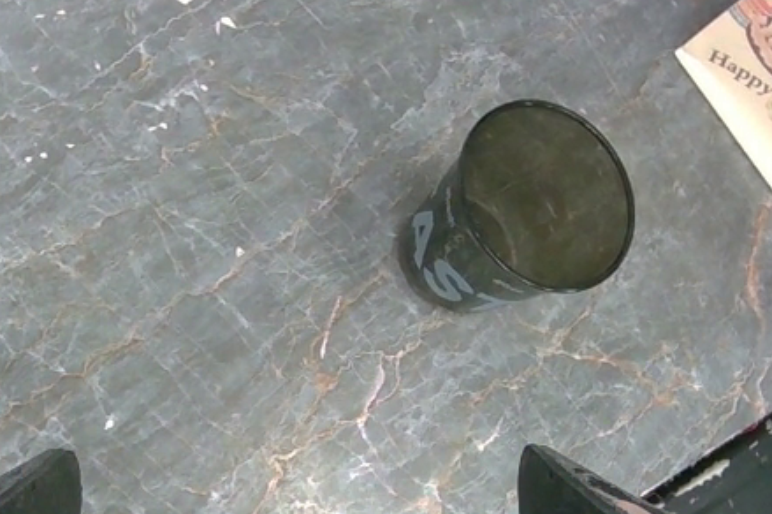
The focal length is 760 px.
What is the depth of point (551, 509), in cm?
12.8
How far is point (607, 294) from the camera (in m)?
0.445
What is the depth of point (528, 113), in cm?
33.8
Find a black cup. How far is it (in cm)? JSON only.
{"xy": [519, 234], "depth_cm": 40.7}
